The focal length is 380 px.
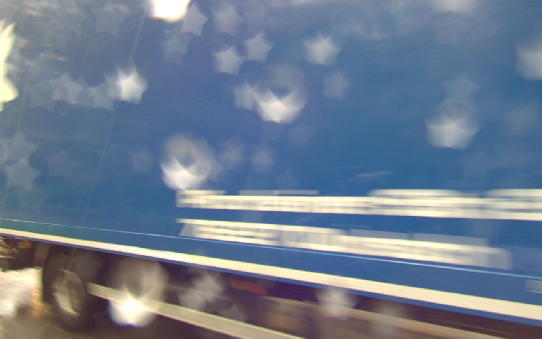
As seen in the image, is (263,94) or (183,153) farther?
(183,153)

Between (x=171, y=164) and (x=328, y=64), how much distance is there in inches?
53.1

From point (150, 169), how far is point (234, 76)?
1.03 m

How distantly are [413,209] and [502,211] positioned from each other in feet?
1.14

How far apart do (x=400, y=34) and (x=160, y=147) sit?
1.82 m

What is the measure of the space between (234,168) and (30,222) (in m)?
2.84

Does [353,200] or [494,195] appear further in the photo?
[353,200]

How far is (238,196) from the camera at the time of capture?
7.64 ft

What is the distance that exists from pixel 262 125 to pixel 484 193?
1.17m

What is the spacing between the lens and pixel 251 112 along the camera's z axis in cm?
242

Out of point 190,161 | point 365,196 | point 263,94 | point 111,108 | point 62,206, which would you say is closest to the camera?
point 365,196

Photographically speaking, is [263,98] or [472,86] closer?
[472,86]

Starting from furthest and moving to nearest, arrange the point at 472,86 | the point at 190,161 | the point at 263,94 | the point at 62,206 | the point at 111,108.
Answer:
the point at 62,206 > the point at 111,108 > the point at 190,161 > the point at 263,94 > the point at 472,86

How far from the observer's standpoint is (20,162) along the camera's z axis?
4.10 meters

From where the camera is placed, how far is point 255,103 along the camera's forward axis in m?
2.31

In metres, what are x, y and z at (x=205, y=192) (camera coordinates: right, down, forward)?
(-0.44, 0.15, 2.57)

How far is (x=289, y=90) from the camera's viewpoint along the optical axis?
2.17 m

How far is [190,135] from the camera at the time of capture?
8.66 ft

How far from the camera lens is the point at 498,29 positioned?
5.51 ft

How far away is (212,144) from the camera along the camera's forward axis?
2.52 meters

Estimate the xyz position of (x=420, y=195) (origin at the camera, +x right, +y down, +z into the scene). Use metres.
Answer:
(0.70, 0.12, 1.86)

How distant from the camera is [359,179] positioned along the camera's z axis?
6.56ft

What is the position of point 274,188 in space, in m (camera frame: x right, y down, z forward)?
(0.02, 0.11, 2.29)
